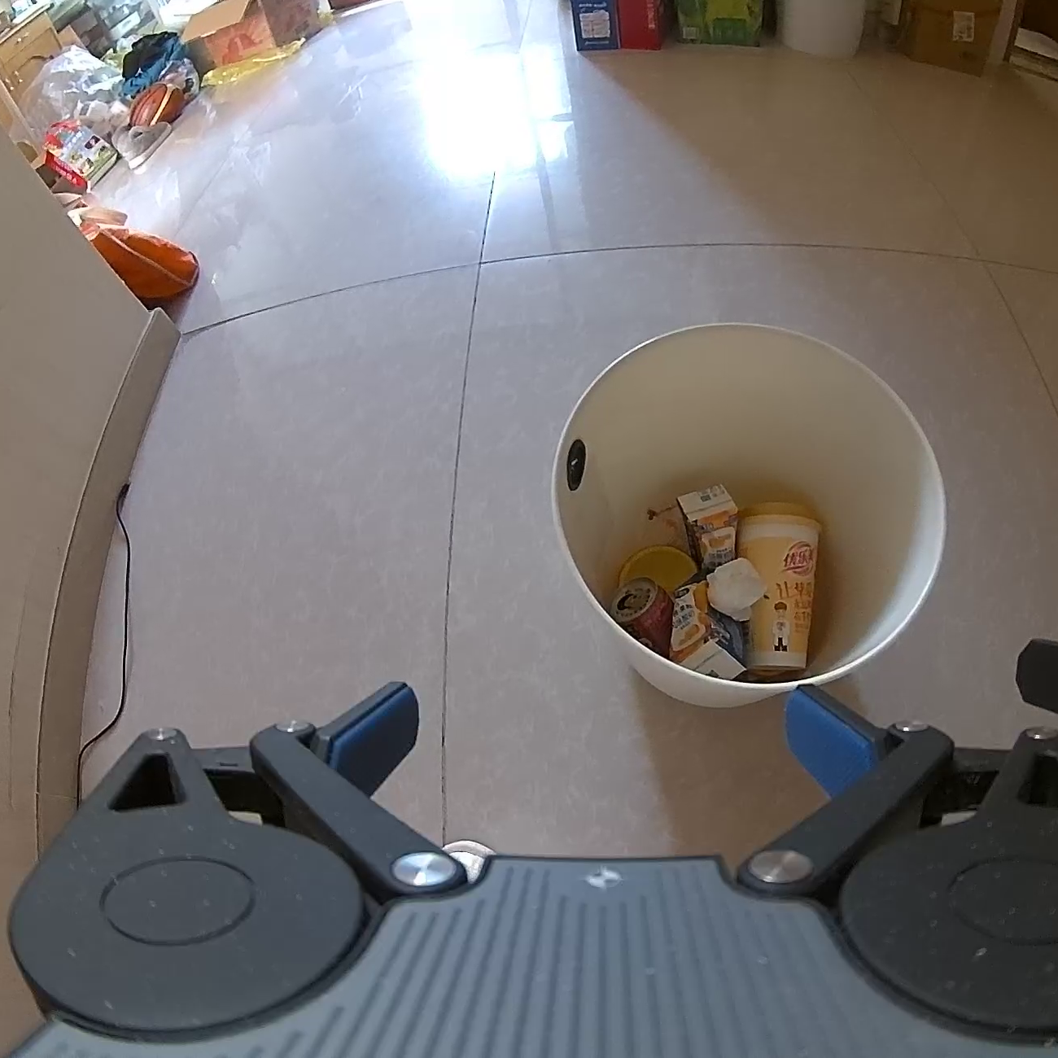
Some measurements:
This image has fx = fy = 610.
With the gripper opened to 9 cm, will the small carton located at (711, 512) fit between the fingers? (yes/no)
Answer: yes
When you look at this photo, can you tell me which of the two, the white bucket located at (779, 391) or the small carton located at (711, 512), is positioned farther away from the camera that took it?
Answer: the small carton
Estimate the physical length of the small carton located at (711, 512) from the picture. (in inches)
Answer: approximately 2.5 in
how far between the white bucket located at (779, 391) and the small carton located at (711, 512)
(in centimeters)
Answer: approximately 11.5 cm
